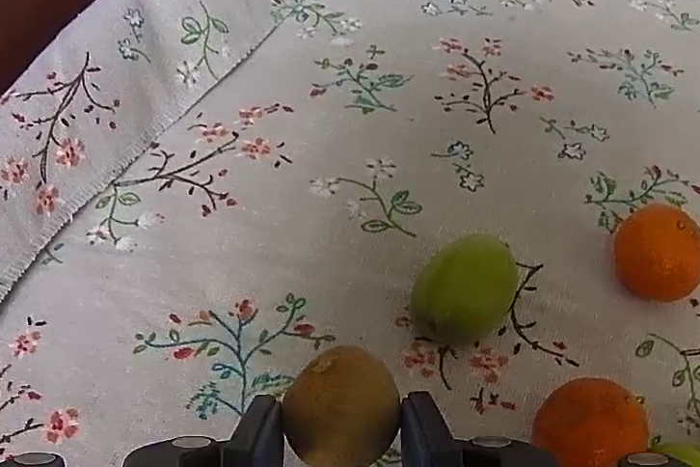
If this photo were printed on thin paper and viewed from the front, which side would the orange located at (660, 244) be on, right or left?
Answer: right
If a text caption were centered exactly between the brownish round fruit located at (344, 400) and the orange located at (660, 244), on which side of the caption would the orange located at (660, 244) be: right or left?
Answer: right
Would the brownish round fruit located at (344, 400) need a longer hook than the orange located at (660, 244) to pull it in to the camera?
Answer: no
